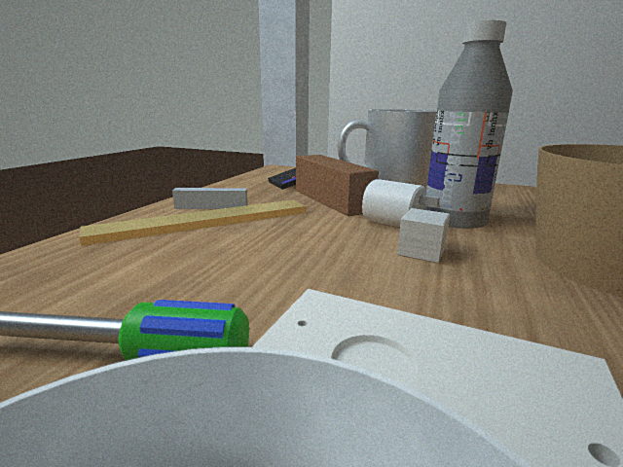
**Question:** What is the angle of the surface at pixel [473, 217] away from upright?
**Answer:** 0 deg

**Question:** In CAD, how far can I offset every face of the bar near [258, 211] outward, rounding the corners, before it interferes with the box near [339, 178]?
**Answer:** 0.030 metres

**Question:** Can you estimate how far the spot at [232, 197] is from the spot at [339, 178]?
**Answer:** 0.105 metres

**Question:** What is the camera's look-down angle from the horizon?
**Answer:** 20 deg

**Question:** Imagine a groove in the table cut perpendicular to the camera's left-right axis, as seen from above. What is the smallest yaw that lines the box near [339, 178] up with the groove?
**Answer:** 28 deg

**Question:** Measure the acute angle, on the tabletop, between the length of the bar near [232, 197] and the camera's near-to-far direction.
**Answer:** 88 deg

